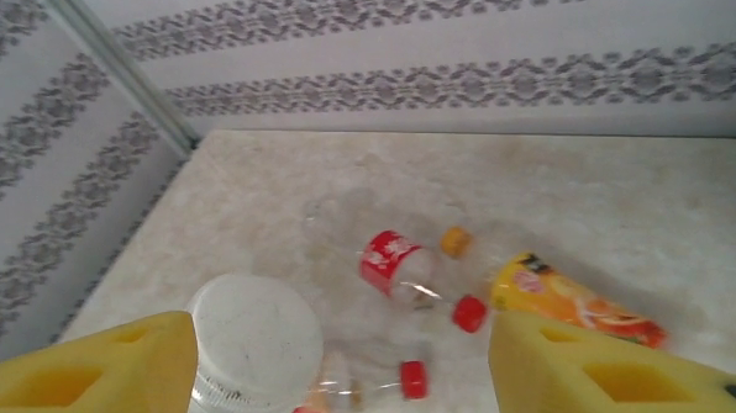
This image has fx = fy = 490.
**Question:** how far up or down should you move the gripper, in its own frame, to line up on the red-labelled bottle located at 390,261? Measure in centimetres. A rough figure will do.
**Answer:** 23 cm down

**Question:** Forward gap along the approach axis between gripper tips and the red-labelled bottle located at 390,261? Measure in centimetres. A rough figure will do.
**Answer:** ~31 cm

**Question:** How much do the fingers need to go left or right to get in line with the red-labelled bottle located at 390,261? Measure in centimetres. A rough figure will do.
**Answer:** 5 cm to the right

